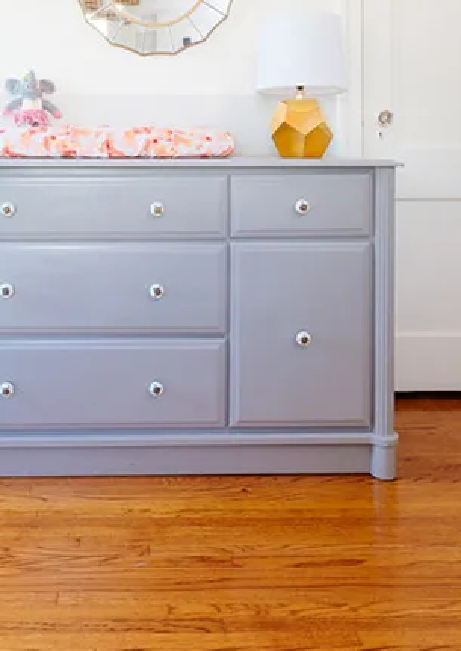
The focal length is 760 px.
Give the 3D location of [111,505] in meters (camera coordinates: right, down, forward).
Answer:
(-0.32, 0.47, 2.06)

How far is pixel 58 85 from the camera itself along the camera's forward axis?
2.72 metres

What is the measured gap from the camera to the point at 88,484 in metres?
2.20

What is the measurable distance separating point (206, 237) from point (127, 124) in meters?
0.85

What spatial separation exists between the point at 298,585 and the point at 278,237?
92cm

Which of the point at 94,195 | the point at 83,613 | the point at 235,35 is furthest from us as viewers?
the point at 235,35

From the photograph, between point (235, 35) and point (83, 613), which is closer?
point (83, 613)

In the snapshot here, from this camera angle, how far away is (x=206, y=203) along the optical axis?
2141 mm

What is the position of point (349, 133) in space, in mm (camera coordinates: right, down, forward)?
(454, -732, 2887)

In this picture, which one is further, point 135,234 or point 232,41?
point 232,41

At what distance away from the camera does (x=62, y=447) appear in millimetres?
2216

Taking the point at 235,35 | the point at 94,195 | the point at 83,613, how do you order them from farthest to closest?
the point at 235,35, the point at 94,195, the point at 83,613

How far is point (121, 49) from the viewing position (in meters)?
2.72

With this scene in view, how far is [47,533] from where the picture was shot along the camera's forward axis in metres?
1.88

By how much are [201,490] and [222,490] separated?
0.06 m

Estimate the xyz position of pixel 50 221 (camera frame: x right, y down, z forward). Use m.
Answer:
(-0.51, -0.29, 2.09)

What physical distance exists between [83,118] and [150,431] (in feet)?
4.02

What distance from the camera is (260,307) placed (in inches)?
86.7

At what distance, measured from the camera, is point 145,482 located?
2.23m

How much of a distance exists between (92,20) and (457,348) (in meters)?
1.90

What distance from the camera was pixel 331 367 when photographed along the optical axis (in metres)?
2.25

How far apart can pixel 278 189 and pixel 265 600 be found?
107 cm

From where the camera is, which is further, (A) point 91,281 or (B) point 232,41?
(B) point 232,41
